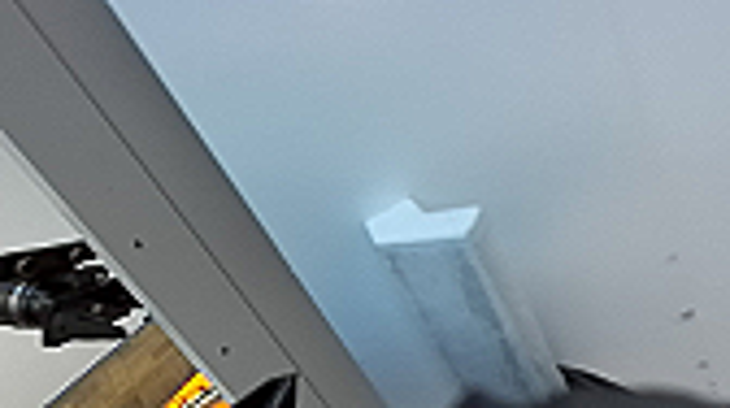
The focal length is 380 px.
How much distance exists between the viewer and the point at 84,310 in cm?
37.5
